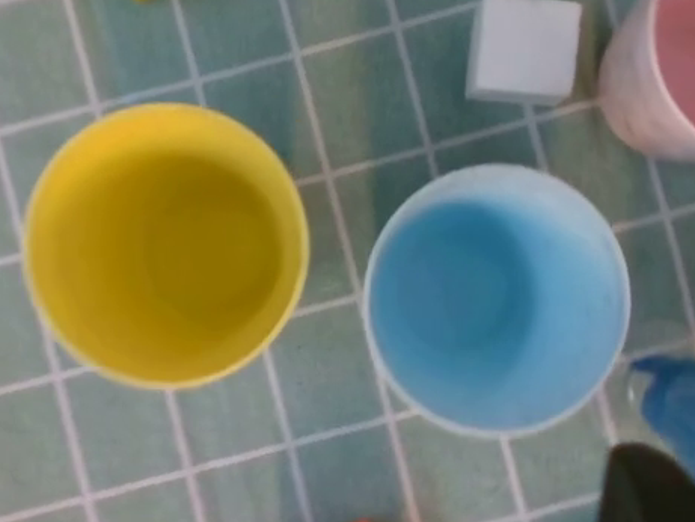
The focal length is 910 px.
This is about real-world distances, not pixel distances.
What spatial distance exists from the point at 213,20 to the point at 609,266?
0.17 m

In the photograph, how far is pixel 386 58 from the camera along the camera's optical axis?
1.147 ft

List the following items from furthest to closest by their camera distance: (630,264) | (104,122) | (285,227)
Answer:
(630,264)
(285,227)
(104,122)

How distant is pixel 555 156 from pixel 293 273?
0.447 feet

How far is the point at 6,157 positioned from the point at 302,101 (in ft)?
0.38

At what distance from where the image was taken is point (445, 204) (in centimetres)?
31.8

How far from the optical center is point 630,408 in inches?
13.82

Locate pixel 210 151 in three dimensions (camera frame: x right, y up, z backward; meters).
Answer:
(-0.045, 0.036, -0.295)

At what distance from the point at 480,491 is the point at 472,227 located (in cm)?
10.1

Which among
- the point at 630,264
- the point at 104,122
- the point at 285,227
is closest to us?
the point at 104,122

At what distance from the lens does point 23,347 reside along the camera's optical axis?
1.127 ft

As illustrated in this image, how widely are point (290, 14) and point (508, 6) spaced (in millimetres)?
83

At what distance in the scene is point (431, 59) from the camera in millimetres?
350

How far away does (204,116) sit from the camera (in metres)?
0.25

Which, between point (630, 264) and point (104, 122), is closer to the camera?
point (104, 122)

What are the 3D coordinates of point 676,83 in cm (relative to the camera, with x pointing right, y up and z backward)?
(12.2, 6.6, -34.6)

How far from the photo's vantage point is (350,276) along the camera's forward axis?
348mm

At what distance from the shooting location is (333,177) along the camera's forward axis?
348 millimetres

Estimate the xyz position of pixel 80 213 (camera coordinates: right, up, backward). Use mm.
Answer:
(-81, 15, -276)

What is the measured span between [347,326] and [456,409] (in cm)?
7.3

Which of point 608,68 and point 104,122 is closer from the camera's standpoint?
point 104,122

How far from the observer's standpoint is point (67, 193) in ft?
0.86

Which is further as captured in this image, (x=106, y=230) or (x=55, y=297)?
(x=106, y=230)
